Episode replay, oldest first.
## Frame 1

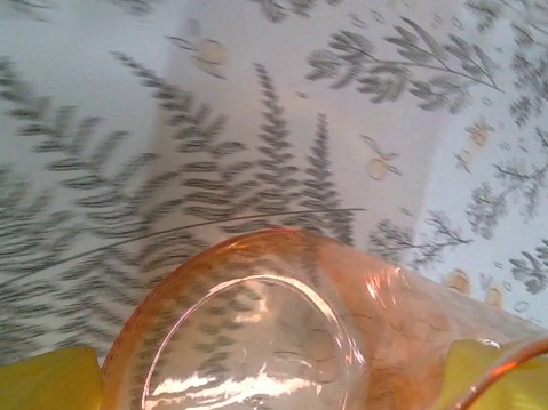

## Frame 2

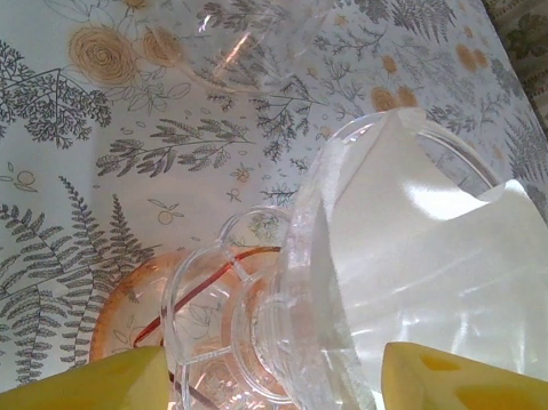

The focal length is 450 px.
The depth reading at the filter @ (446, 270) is 6 inches.
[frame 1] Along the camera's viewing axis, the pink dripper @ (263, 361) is 5 inches out.
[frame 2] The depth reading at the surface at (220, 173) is 11 inches.
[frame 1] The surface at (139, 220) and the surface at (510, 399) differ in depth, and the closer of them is the surface at (510, 399).
